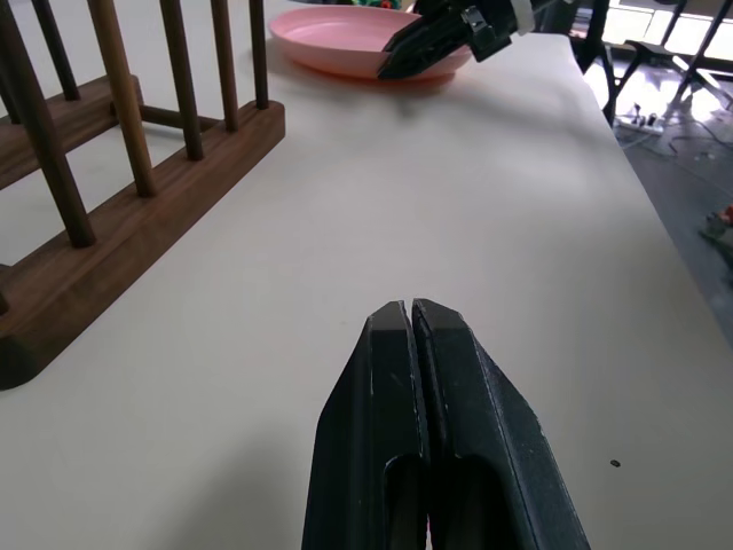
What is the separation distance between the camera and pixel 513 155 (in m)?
0.303

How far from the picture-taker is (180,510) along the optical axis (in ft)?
0.378

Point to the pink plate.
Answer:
(345,39)

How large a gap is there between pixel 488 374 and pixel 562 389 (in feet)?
0.345

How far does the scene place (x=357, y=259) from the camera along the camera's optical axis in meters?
0.206

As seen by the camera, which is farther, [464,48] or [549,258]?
[464,48]

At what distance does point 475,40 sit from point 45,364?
328 millimetres

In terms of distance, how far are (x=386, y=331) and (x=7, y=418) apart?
0.418 ft

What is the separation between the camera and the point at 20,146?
22.2cm

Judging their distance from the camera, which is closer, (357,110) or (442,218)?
(442,218)

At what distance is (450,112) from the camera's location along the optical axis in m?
0.349

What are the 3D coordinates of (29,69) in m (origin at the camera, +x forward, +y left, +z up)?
(0.129, 0.097, 0.059)

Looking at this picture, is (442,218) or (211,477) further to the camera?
(442,218)

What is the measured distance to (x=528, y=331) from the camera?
0.179 metres

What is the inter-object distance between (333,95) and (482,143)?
0.125 metres

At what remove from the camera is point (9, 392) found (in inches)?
5.50

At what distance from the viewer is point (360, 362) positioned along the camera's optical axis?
0.074 m

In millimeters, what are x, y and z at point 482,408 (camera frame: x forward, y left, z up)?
(64, -17, -19)
